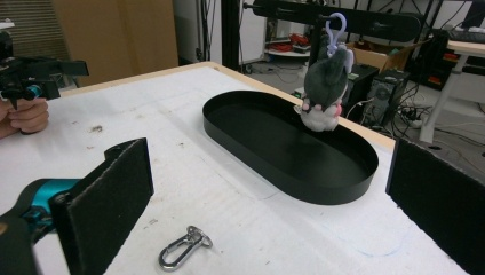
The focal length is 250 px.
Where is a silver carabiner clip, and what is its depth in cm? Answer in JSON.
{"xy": [196, 238], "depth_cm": 24.5}
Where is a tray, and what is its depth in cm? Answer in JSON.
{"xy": [318, 165], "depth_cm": 35.1}
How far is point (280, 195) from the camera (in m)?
0.304
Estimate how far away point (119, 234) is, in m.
0.072
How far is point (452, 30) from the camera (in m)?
1.216
